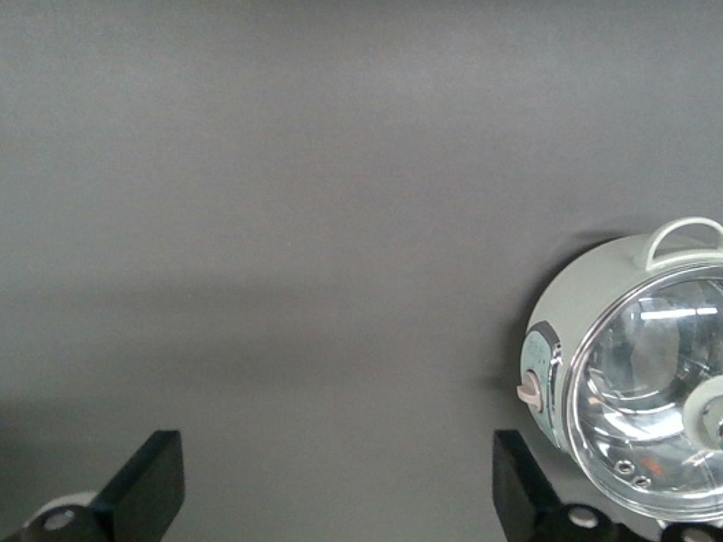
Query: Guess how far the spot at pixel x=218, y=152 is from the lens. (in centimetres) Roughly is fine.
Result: 54cm
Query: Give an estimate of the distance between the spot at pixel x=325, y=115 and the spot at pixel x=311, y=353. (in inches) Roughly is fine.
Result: 10in
